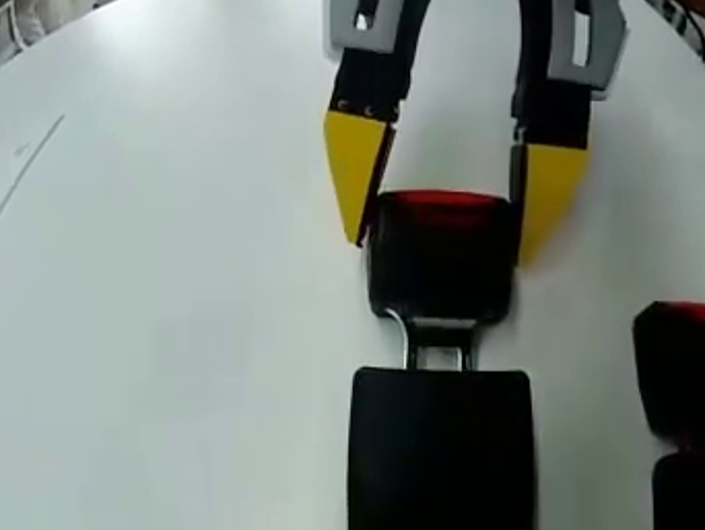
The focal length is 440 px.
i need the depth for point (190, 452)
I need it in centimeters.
14.1 centimeters from the camera.
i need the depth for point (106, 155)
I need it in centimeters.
25.2 centimeters from the camera.
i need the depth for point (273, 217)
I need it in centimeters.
19.5 centimeters from the camera.
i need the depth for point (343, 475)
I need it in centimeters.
13.0 centimeters from the camera.
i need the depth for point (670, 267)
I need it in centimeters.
15.7 centimeters from the camera.
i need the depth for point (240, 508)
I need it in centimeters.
12.8 centimeters from the camera.
